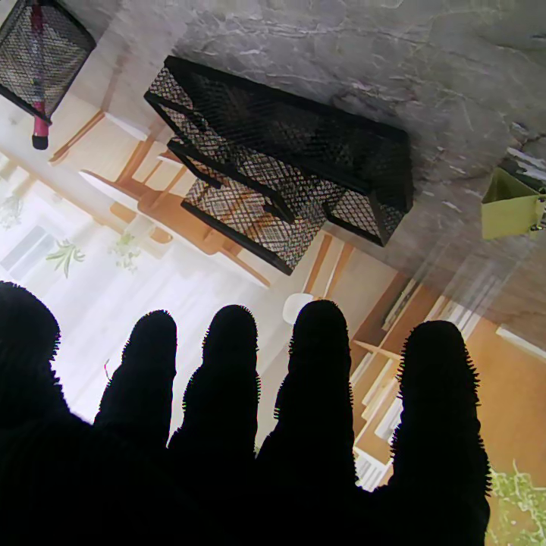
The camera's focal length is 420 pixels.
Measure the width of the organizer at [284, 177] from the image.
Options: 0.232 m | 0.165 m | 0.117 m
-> 0.117 m
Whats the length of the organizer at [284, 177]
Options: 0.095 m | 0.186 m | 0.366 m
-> 0.186 m
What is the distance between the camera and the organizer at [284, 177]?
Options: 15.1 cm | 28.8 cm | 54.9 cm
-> 28.8 cm
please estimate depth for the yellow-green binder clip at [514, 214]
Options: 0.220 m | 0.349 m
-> 0.220 m
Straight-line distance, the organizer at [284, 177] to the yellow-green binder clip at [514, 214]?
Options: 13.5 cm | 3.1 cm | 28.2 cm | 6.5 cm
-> 13.5 cm
